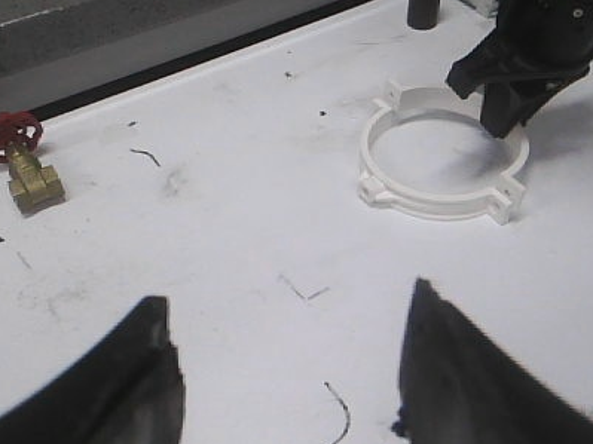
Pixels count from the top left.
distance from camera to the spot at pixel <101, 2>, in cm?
56.3 centimetres
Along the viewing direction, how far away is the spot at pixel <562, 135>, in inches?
23.0 inches
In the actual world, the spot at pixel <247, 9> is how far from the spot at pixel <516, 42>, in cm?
26.8 centimetres
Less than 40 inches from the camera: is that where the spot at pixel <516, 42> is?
yes
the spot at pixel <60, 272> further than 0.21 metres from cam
yes
